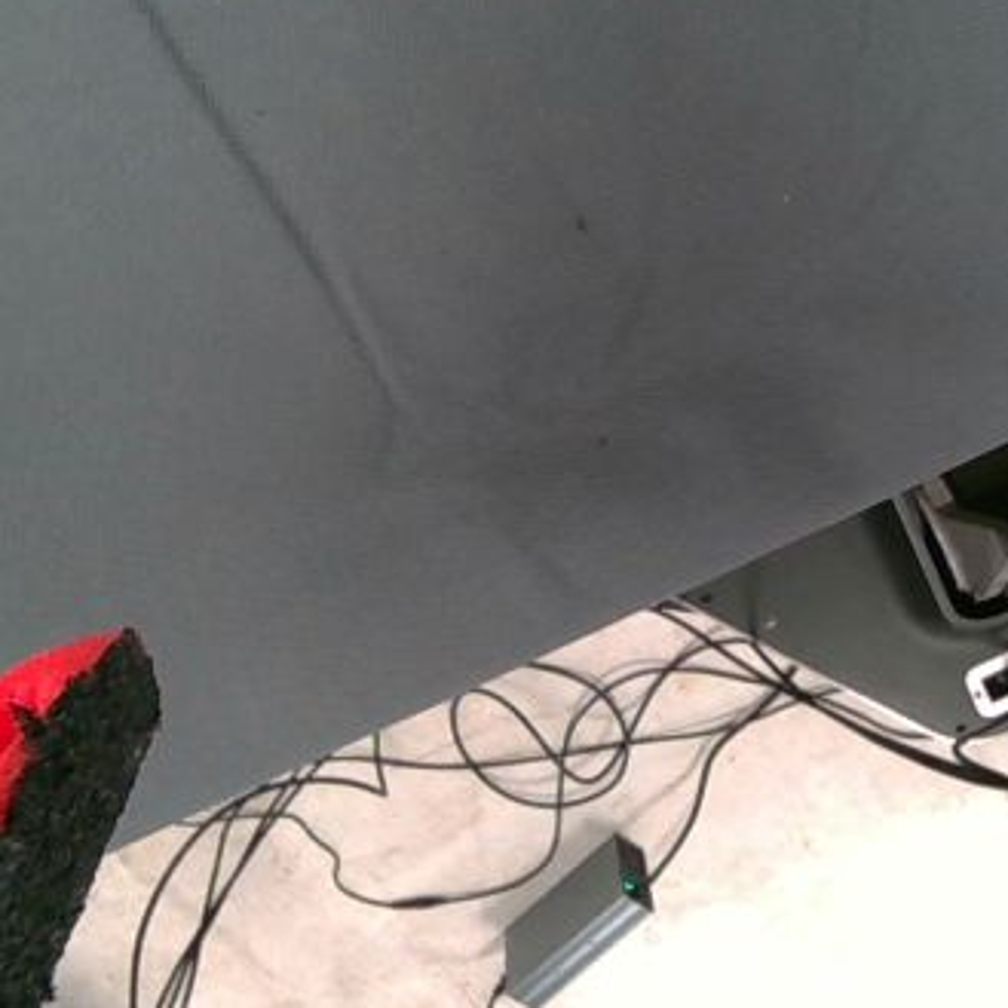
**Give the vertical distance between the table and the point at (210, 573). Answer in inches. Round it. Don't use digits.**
Zero inches

